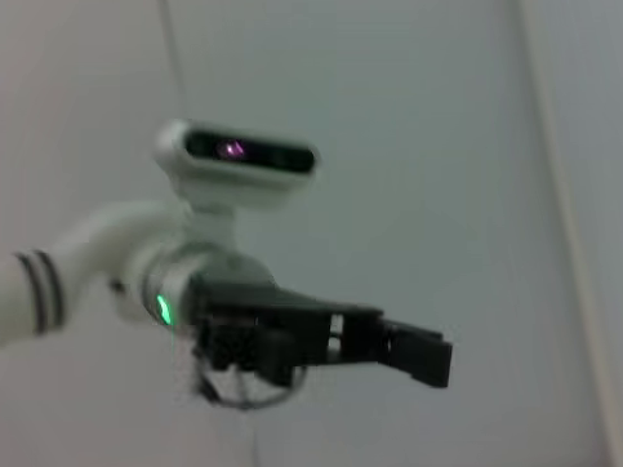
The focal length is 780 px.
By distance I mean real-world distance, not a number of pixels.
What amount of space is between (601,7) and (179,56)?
42.9 cm

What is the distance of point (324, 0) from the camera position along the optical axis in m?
0.836

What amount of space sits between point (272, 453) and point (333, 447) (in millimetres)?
64

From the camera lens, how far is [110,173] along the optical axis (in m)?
0.787

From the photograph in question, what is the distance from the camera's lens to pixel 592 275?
0.871 metres

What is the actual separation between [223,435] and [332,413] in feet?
0.374

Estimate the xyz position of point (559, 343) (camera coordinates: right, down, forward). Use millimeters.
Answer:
(282, 126, 884)

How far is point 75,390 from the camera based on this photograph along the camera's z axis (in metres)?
0.775

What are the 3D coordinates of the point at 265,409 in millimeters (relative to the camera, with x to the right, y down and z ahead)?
(-48, 182, 813)

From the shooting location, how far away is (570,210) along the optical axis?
34.79 inches

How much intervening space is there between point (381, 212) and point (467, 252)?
0.110m

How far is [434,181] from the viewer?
2.820 ft

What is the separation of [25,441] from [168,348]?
0.155 meters

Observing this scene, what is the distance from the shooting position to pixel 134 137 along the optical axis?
0.793 metres

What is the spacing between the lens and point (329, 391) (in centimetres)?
82.7

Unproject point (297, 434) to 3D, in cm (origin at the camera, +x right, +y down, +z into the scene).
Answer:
(-1.4, 20.9, 81.8)

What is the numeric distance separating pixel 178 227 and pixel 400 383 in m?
0.405

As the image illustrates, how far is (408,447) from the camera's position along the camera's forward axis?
84.2 centimetres
